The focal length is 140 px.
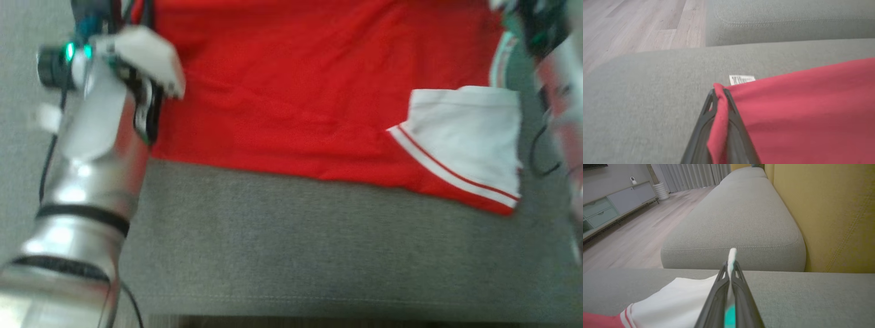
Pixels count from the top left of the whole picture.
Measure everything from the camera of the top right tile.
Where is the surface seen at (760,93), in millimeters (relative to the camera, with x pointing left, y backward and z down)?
(-34, -154, 13)

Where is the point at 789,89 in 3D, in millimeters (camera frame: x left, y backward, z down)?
(-64, -155, 7)

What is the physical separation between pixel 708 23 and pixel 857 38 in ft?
1.39

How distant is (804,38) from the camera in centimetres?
37.9

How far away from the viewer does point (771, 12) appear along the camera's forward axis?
0.37 m

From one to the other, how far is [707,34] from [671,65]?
253mm

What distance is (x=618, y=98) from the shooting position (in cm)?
16.7

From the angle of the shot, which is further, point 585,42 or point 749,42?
point 585,42

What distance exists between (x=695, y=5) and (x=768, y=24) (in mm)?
1156

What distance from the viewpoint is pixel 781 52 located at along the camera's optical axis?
21.9 cm

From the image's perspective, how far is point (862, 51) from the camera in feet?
0.71

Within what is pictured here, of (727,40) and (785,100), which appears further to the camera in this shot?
(727,40)

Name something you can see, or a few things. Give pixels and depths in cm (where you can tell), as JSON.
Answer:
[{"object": "small white label", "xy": [742, 79]}, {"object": "wood floor", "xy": [607, 29], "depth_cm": 100.5}]

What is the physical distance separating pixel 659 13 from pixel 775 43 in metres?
1.26

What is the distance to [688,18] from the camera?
109.0 centimetres

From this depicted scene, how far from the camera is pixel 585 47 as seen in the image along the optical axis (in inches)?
33.74

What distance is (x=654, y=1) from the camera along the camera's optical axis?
1371 mm
